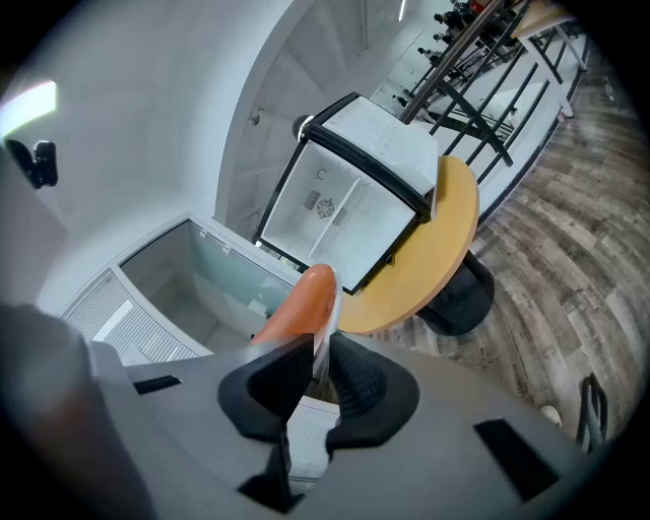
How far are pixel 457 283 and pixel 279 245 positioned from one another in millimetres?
1156

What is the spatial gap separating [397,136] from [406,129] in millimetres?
90

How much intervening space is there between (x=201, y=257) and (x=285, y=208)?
1.780 metres

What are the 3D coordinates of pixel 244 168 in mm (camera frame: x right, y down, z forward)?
(-1433, -1580, 2342)

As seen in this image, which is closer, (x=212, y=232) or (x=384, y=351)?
(x=384, y=351)

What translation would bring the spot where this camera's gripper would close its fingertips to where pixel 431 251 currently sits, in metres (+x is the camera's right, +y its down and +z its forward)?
(0.305, -0.067, 0.273)

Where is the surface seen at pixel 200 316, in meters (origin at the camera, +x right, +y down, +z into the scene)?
(-2.575, 1.246, 2.566)

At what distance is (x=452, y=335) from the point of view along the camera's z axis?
713 mm

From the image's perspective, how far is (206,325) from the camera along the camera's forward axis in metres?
2.553

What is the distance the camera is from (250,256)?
1502mm

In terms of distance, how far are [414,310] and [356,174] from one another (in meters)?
0.443

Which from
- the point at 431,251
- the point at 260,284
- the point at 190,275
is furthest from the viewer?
the point at 190,275

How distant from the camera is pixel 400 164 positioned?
1.220 ft

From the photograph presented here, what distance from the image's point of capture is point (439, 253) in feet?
1.144

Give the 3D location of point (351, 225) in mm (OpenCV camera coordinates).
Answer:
(128, -143, 703)

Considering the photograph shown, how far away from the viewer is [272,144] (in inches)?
96.25

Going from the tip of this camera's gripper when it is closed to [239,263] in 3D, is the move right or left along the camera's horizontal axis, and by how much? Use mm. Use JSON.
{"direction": "left", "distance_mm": 949}

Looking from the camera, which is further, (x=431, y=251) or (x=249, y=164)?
(x=249, y=164)

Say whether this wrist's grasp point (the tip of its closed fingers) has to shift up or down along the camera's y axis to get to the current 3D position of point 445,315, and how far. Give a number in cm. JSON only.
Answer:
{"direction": "down", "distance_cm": 34.2}

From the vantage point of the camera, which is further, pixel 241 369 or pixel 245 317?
pixel 245 317

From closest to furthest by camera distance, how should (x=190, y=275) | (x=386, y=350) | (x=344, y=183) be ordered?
1. (x=386, y=350)
2. (x=344, y=183)
3. (x=190, y=275)

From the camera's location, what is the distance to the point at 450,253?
0.314 m

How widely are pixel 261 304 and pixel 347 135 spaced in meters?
2.077

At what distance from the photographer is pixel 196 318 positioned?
2.510m

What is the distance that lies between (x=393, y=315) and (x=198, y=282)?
8.963ft

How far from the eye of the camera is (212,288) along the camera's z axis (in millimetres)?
2006

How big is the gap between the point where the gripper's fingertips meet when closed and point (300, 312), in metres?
0.017
